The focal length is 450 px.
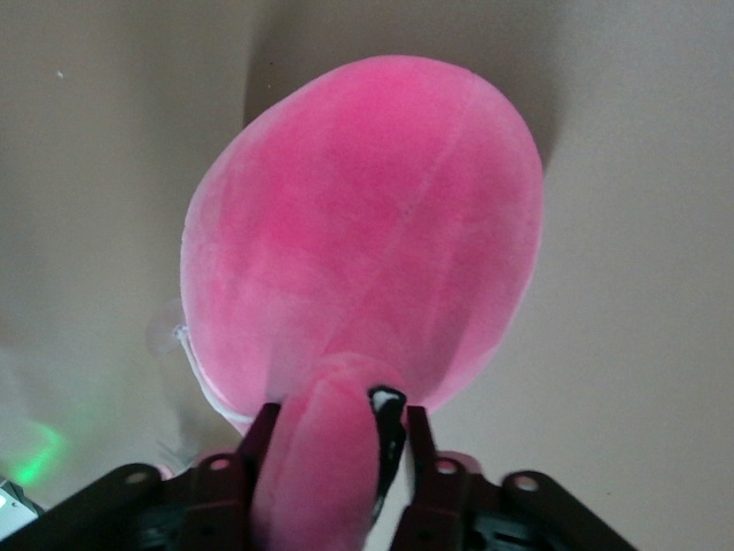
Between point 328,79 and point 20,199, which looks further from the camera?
point 20,199

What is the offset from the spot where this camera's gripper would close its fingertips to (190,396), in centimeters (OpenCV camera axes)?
(-16.3, 5.0, 26.4)

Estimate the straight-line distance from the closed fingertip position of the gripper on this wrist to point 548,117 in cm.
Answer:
16.9

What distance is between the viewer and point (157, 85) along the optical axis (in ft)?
0.814

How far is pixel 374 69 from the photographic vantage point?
153 mm

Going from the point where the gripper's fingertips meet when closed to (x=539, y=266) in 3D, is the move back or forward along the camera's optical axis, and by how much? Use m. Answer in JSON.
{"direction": "forward", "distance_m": 0.082}

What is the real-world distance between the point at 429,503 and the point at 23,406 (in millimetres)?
664

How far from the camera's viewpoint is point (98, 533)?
0.093m

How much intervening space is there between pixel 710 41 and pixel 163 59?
10.00 inches

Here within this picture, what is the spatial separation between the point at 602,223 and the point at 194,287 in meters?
0.193

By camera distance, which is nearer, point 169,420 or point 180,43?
point 180,43

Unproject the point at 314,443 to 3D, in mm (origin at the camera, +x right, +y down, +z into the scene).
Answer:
(-14, 40, 108)

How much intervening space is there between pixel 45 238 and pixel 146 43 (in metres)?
0.206

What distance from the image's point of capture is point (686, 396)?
268 millimetres

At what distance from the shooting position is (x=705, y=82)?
7.03 inches

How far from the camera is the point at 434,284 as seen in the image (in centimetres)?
14.5

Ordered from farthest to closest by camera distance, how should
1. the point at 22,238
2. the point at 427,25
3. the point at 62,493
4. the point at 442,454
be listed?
the point at 62,493 → the point at 22,238 → the point at 427,25 → the point at 442,454

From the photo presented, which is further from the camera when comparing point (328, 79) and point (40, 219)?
point (40, 219)

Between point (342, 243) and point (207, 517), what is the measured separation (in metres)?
0.084

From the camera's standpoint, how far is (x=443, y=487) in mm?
108

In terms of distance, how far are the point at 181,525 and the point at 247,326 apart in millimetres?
69

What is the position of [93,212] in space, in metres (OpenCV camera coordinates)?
(-0.202, -0.049, 0.322)

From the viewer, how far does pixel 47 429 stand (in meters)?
0.589

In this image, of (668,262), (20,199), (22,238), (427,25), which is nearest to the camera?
(427,25)

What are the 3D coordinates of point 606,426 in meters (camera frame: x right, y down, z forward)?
(0.161, 0.099, 0.301)

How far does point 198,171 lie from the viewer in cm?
27.4

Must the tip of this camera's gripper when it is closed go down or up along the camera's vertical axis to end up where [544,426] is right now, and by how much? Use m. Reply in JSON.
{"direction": "down", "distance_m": 0.042}
